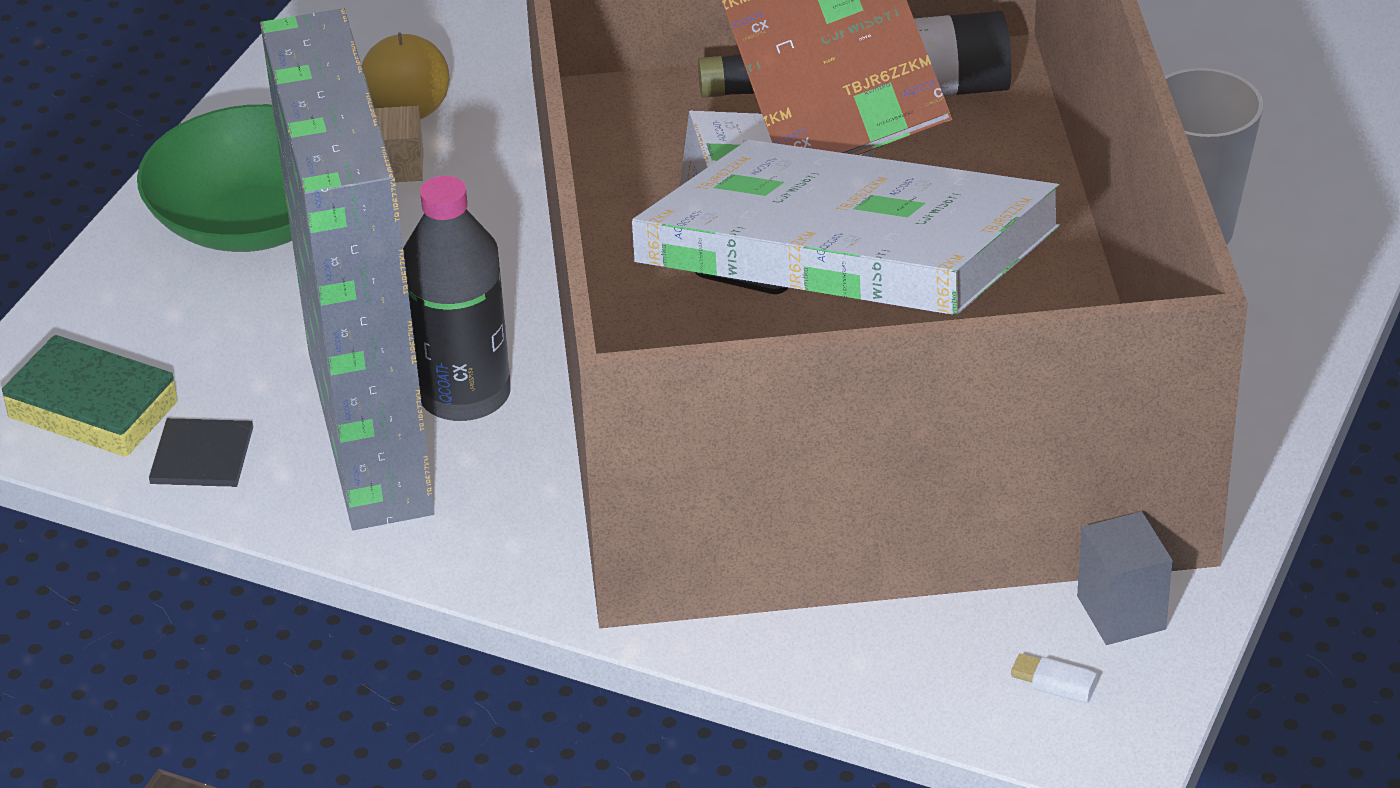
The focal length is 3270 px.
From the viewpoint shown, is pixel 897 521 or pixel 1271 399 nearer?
pixel 897 521

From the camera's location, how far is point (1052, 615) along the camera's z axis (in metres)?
2.07

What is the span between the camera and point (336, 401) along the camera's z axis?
207.2cm

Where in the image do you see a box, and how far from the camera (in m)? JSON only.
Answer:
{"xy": [349, 266], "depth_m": 2.005}

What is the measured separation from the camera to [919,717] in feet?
6.59

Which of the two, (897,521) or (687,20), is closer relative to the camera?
(897,521)

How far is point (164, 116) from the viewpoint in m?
3.60

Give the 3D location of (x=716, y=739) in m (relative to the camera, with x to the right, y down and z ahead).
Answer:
(0.015, 0.305, 2.888)

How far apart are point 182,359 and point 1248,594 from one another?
2.470 ft

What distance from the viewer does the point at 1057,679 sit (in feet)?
6.60

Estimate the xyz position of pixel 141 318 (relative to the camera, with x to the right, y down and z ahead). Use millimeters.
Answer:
(-395, -53, 2317)

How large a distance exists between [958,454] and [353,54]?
1.498ft

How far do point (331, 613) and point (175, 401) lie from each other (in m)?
0.80

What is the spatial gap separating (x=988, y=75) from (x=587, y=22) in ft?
1.00

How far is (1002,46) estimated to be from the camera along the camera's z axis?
2439 millimetres

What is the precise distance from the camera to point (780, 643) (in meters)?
2.06

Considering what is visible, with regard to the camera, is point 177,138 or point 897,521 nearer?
point 897,521

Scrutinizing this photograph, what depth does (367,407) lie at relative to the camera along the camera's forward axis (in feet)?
6.83
